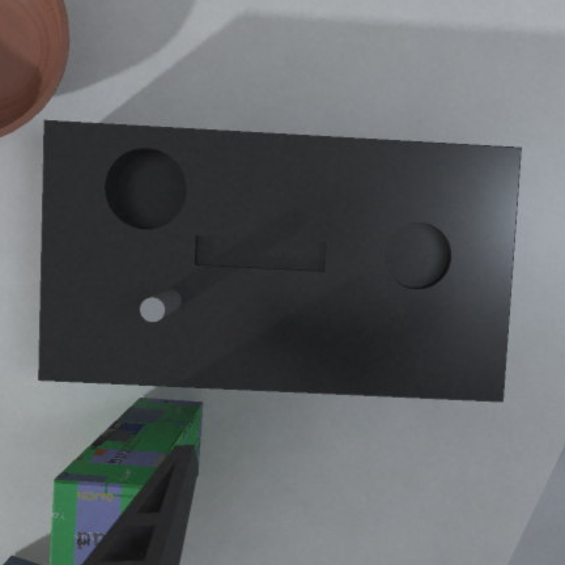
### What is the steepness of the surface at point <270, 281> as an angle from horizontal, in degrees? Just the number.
0

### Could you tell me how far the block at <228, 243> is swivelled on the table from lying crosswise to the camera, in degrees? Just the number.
3

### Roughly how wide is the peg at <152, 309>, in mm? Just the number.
8

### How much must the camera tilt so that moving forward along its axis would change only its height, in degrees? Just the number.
7

